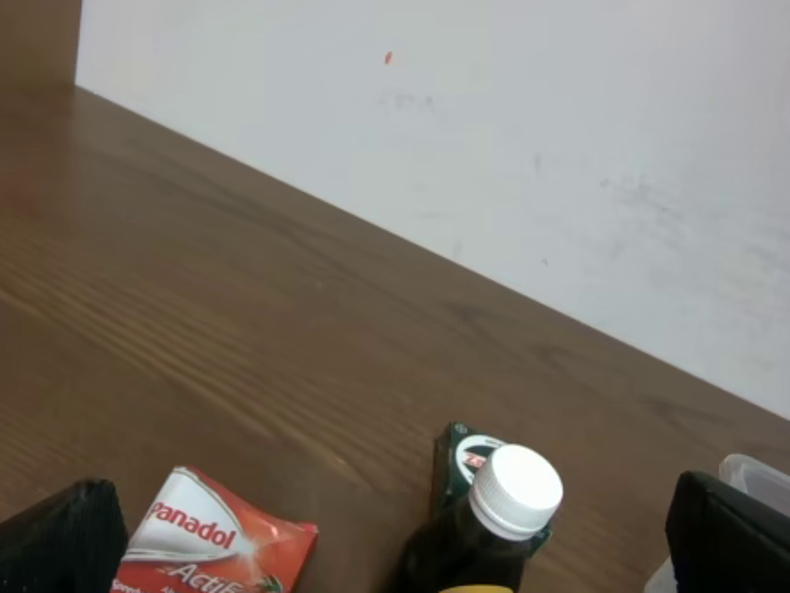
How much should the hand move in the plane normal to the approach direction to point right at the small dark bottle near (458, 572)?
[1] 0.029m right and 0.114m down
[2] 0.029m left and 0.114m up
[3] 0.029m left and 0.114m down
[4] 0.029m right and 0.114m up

1

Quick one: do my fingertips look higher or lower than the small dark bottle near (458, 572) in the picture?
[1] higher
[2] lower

1

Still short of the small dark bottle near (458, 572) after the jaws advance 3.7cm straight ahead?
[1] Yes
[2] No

1

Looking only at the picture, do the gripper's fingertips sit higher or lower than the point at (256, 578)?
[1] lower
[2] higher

2

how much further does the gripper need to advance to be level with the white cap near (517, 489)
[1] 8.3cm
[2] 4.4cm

1

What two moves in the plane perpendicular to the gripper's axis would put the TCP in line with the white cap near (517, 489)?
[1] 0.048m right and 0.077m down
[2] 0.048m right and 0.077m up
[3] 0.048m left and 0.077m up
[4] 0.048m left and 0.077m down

1

